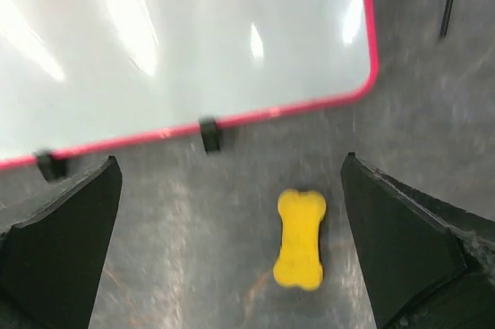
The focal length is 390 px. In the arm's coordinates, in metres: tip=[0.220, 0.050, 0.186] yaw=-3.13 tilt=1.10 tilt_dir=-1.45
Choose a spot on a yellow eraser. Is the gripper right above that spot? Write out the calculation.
Yellow eraser: pixel (302, 206)
Going straight down, the gripper lands at: (281, 185)
Gap right in the image ≈ 0.018 m
Gap up in the image ≈ -0.017 m
Image right, in the arm's axes = (cos(yaw), sin(yaw)) = (cos(-3.13), sin(-3.13)) = (-1.000, -0.012)
Image up, in the arm's axes = (-sin(yaw), cos(yaw)) = (0.012, -1.000)
Move = gap right × image right + gap up × image up = 0.018 × (-1.000, -0.012) + (-0.017) × (0.012, -1.000) = (-0.018, 0.017) m
New position = tip + move = (0.220, 0.050) + (-0.018, 0.017) = (0.202, 0.067) m
Length of the move = √((-0.018)² + 0.017²) = 0.025 m
Lined up (within 0.02 m)? 0.025 ≥ 0.02, so no
